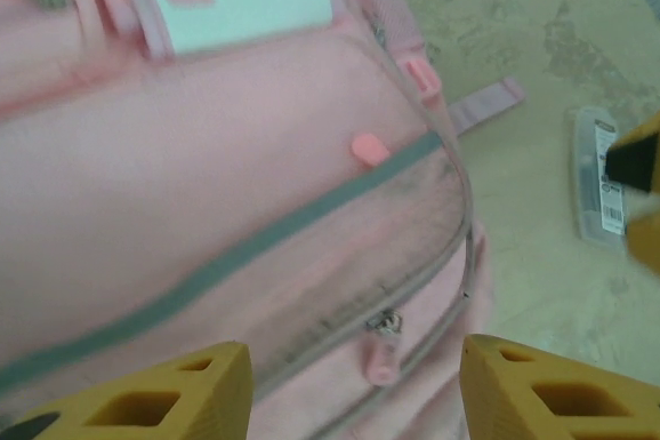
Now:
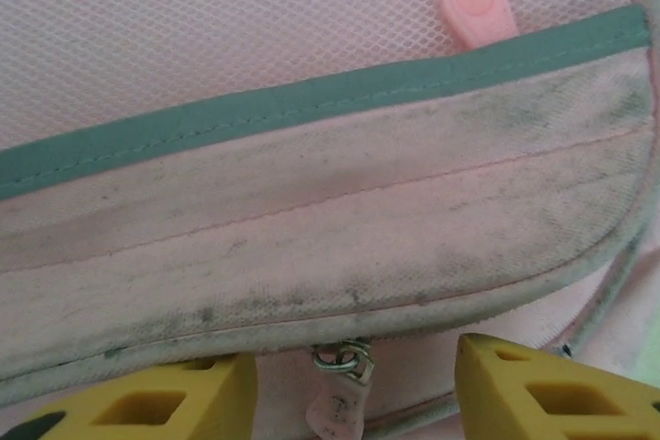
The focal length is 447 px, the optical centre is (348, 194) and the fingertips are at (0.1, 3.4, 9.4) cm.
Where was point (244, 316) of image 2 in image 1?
[344, 316]
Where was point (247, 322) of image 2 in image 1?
[348, 318]
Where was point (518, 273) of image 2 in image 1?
[438, 251]
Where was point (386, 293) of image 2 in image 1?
[393, 280]
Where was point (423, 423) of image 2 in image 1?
[421, 355]
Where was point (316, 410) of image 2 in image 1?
[375, 365]
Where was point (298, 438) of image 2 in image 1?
[362, 392]
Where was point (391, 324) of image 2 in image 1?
[401, 294]
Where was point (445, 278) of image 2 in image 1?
[413, 264]
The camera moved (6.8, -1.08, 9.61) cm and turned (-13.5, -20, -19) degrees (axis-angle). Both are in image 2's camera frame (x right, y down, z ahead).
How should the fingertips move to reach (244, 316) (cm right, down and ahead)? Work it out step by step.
In image 1: (344, 316)
Lens distortion: small
With the camera's turn undone = (344, 316) rotated by (13.5, 20, 19) degrees = (477, 230)
Disparity in x = 477 - 244 = 233 px
Pixels from centre = 477 - 348 = 129 px
Depth = (focal length × move right - pixels from centre × move ahead) / disparity = (447 × 6.8 - 129 × 9.61) / 233 = (3039.6 - 1239.69) / 233 = 1799.91 / 233 = 7.7 cm
Right of the camera = (x - centre x) × depth / focal length = (244 - 348) × 7.7 / 447 = -1.8 cm
Down from the camera = (y - centre y) × depth / focal length = (316 - 194) × 7.7 / 447 = 2.1 cm
Offset = (right, down, depth) - fingertips = (-1.8, 2.1, 7.7) - (0.1, 3.4, 9.4) = (-1.9, -1.3, -1.7) cm
Would closing now pinch that exact spot? no
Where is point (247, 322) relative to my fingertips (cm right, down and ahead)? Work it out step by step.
In image 1: (348, 318)
Lens distortion: small
With the camera's turn undone = (348, 318) rotated by (13.5, 20, 19) degrees = (481, 233)
Disparity in x = 481 - 247 = 234 px
Pixels from centre = 481 - 348 = 133 px
Depth = (focal length × move right - pixels from centre × move ahead) / disparity = (447 × 6.8 - 133 × 9.61) / 234 = (3039.6 - 1278.13) / 234 = 1761.47 / 234 = 7.5 cm
Right of the camera = (x - centre x) × depth / focal length = (247 - 348) × 7.5 / 447 = -1.7 cm
Down from the camera = (y - centre y) × depth / focal length = (322 - 194) × 7.5 / 447 = 2.1 cm
Offset = (right, down, depth) - fingertips = (-1.7, 2.1, 7.5) - (0.1, 3.4, 9.4) = (-1.8, -1.3, -1.9) cm
Would closing now pinch that exact spot? no
